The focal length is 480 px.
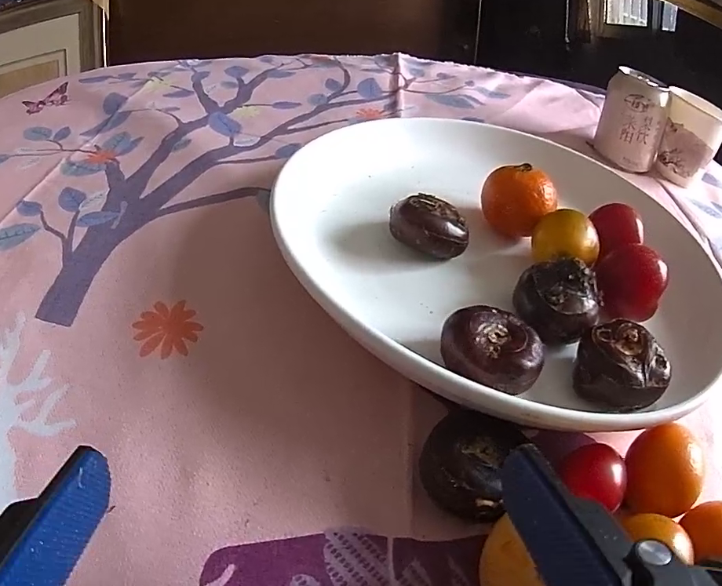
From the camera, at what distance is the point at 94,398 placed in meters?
0.168

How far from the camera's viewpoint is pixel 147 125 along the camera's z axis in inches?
14.24

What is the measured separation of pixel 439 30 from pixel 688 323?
1044mm

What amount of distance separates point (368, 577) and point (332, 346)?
9.8 cm

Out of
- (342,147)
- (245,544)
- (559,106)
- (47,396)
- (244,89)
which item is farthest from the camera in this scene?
(559,106)

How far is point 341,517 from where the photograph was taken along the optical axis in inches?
5.85

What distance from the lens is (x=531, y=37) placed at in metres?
0.993

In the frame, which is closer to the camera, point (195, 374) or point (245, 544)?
point (245, 544)

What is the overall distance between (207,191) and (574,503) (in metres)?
0.265

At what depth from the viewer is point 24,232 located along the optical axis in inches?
9.49

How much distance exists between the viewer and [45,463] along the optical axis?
0.471 ft

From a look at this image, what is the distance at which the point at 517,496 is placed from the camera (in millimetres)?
102

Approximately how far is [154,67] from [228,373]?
0.453 m

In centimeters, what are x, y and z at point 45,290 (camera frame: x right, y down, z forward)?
(-15.9, -0.3, 20.9)

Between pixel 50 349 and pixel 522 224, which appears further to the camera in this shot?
pixel 522 224

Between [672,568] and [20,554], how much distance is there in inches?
4.49

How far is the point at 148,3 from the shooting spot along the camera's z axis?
891 mm

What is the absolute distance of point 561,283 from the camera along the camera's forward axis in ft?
0.649

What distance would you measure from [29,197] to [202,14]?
2.912 ft

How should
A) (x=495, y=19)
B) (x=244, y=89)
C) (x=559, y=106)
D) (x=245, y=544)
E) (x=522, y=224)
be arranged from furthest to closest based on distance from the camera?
1. (x=495, y=19)
2. (x=559, y=106)
3. (x=244, y=89)
4. (x=522, y=224)
5. (x=245, y=544)

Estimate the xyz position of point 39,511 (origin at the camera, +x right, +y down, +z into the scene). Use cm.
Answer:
(-6.0, 4.1, 7.0)

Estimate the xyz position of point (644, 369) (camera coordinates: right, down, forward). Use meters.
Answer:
(0.115, 0.028, 0.168)
